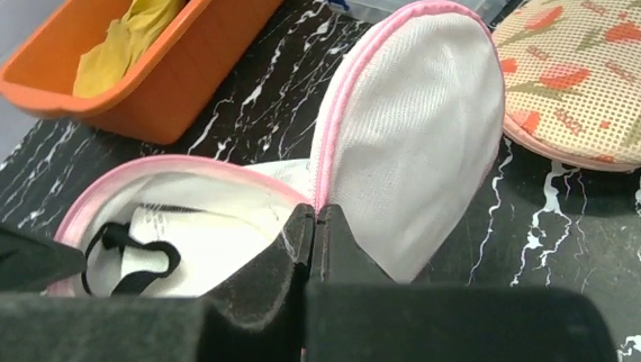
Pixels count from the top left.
[request] What distance is the spot at column 637, row 297 from the camera at?
[reply] about 26.9 centimetres
[request] Estimate the real-world distance between the spot at column 29, row 63 and the spot at column 566, row 204.
[reply] about 61.6 centimetres
[request] The spot at column 494, row 97 and the spot at column 576, row 119: how much farther off is the second one?
[reply] about 9.4 centimetres
[request] I want to know how far the spot at column 23, row 157 is from the camera.
[reply] about 67.8 centimetres
